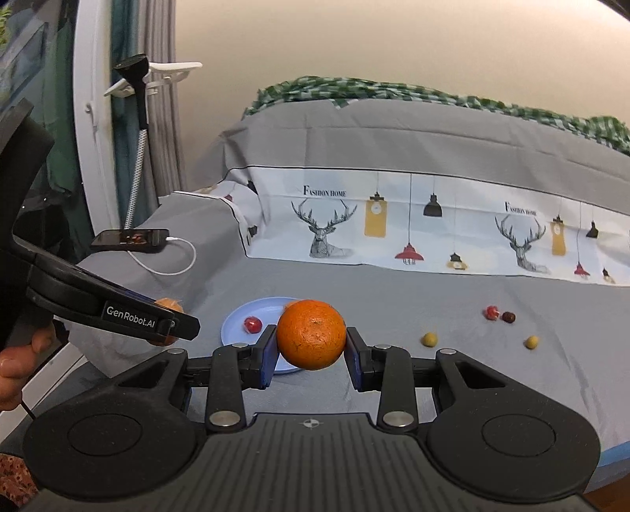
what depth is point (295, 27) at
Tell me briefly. Relative to the camera, point (295, 27) sits at a depth of 802 millimeters.
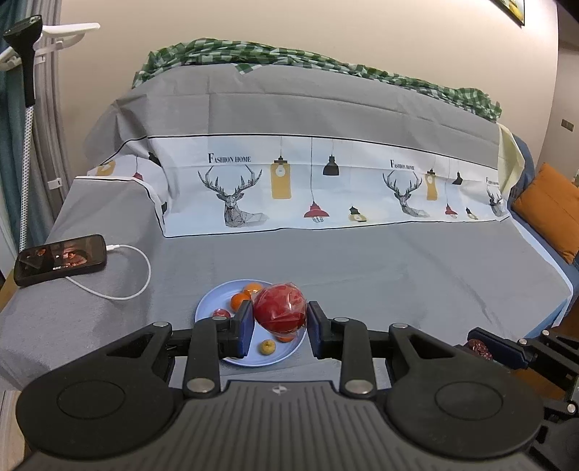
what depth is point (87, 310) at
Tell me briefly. Relative to the camera, point (87, 310) sits at a depth of 271 millimeters.
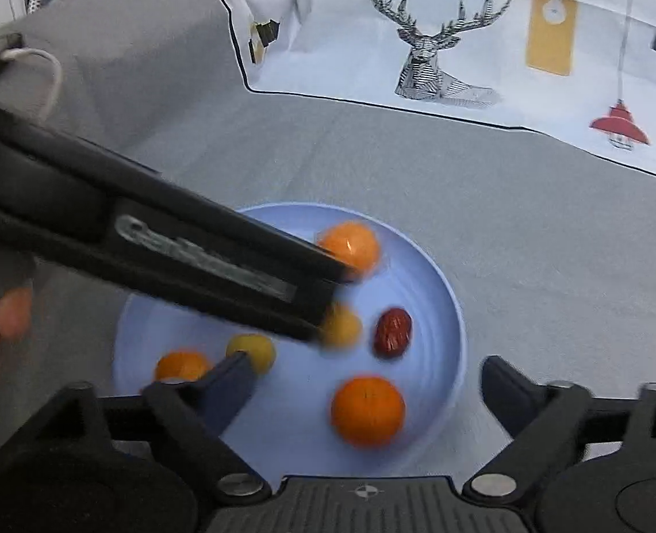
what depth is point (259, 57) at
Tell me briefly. Relative to the camera, point (259, 57) sits at a depth of 471 millimeters.
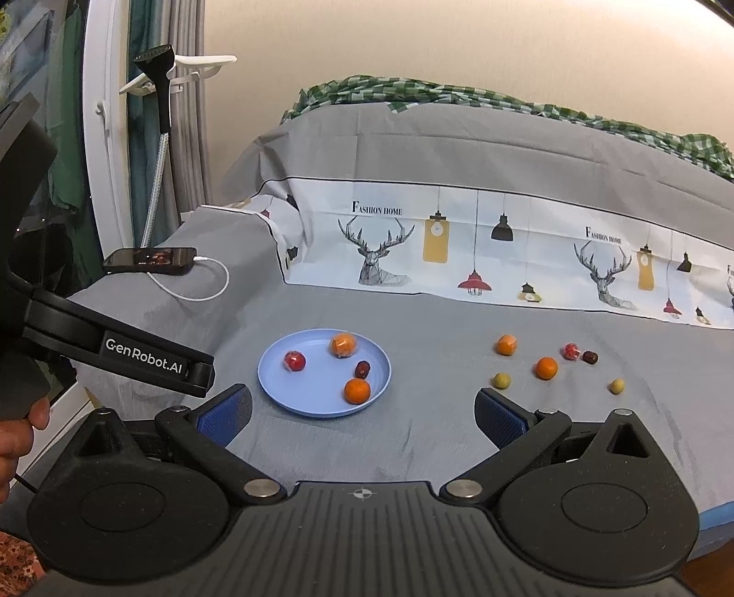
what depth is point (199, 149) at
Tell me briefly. Relative to the camera, point (199, 149) sits at a depth of 1026 millimeters.
